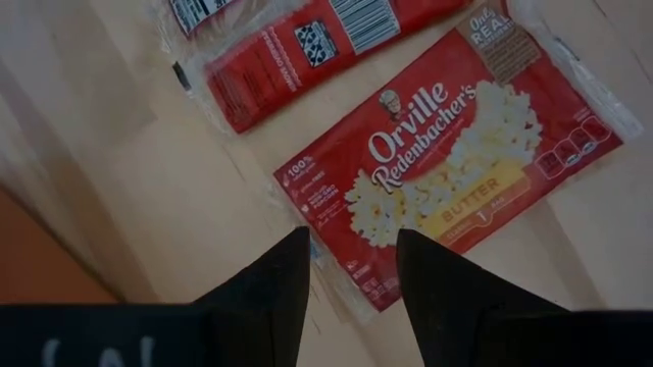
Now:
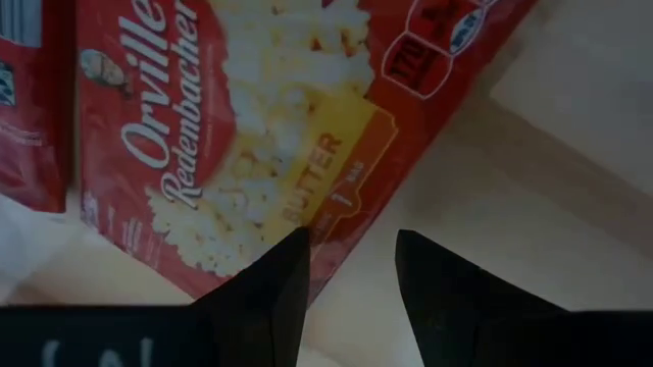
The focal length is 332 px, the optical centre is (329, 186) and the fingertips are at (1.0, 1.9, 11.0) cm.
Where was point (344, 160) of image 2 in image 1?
[495, 194]
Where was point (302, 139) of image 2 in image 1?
[479, 177]
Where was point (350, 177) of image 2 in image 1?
[493, 204]
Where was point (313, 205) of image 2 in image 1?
[463, 214]
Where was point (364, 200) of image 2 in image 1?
[494, 220]
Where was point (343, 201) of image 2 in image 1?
[481, 217]
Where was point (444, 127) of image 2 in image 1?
[547, 194]
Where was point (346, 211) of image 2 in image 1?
[480, 223]
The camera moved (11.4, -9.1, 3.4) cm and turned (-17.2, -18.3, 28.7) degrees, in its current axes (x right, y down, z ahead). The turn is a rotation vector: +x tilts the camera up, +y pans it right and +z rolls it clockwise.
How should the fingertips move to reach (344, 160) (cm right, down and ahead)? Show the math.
Match in image 1: (495, 194)
Lens distortion: small
With the camera's turn undone = (495, 194) rotated by (17.2, 18.3, -28.7) degrees = (626, -62)
Parallax in x = 626 − 344 = 282 px
Pixels from centre = 626 − 329 = 297 px
Depth = (focal length × move right − pixels from centre × move ahead) / parallax = (332 × 11.4 − 297 × 3.4) / 282 = (3784.8 − 1009.8) / 282 = 2775 / 282 = 9.8 cm
Right of the camera = (x − centre x) × depth / focal length = (344 − 329) × 9.8 / 332 = 0.4 cm
Down from the camera = (y − centre y) × depth / focal length = (160 − 186) × 9.8 / 332 = -0.8 cm
Offset = (right, down, depth) − fingertips = (0.4, -0.8, 9.8) − (1.0, 1.9, 11.0) = (-0.6, -2.7, -1.2) cm
Between the fingers? no
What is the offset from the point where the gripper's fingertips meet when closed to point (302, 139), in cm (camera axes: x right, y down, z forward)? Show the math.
Match in image 1: (479, 177)
Lens distortion: small
With the camera's turn undone = (479, 177) rotated by (17.2, 18.3, -28.7) degrees = (593, -70)
Parallax in x = 593 − 302 = 291 px
Pixels from centre = 593 − 329 = 264 px
Depth = (focal length × move right − pixels from centre × move ahead) / parallax = (332 × 11.4 − 264 × 3.4) / 291 = (3784.8 − 897.6) / 291 = 2887.2 / 291 = 9.9 cm
Right of the camera = (x − centre x) × depth / focal length = (302 − 329) × 9.9 / 332 = -0.8 cm
Down from the camera = (y − centre y) × depth / focal length = (139 − 186) × 9.9 / 332 = -1.4 cm
Offset = (right, down, depth) − fingertips = (-0.8, -1.4, 9.9) − (1.0, 1.9, 11.0) = (-1.8, -3.3, -1.1) cm
Between the fingers? no
